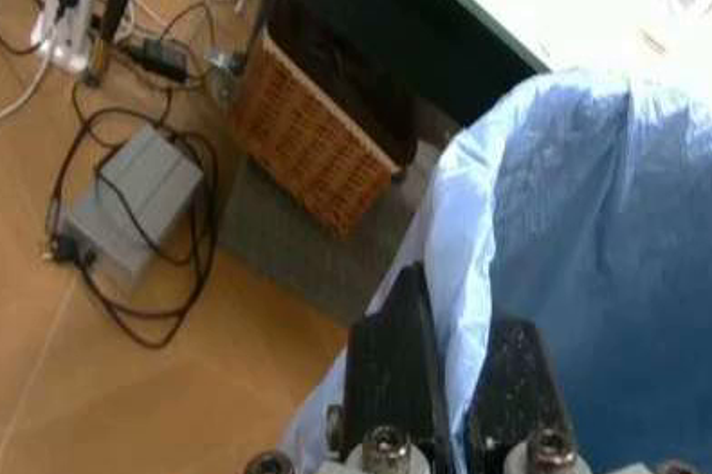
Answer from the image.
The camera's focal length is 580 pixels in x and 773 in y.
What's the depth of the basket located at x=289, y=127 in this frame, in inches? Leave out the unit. 40.9
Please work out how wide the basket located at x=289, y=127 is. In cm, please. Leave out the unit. 17.2
